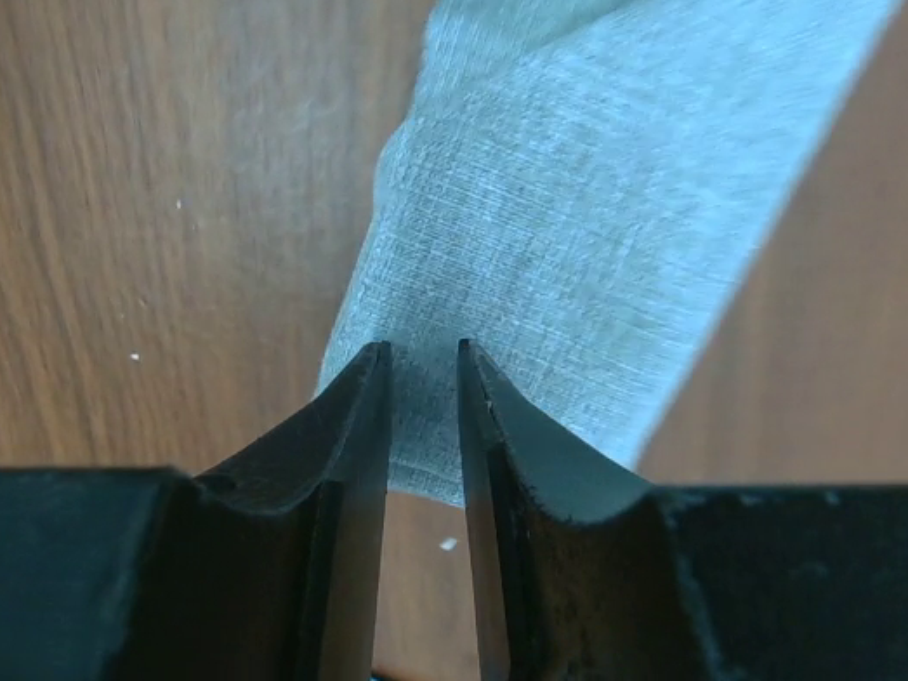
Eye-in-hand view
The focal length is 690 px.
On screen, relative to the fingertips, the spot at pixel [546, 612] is lower.
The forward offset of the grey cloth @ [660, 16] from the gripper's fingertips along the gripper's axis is 1.9 inches.
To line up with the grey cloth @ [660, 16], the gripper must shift right.
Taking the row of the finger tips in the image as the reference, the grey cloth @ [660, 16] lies above it.
